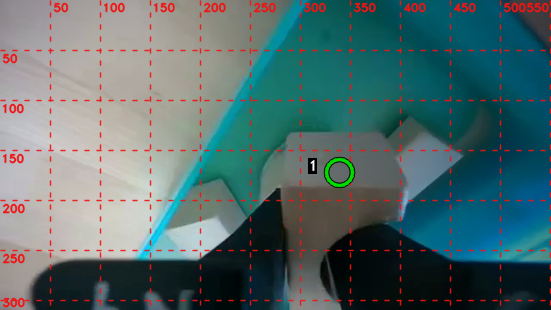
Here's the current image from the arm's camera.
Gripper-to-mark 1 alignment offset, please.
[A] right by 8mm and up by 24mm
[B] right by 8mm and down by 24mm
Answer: A
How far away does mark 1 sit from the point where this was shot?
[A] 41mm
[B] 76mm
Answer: B
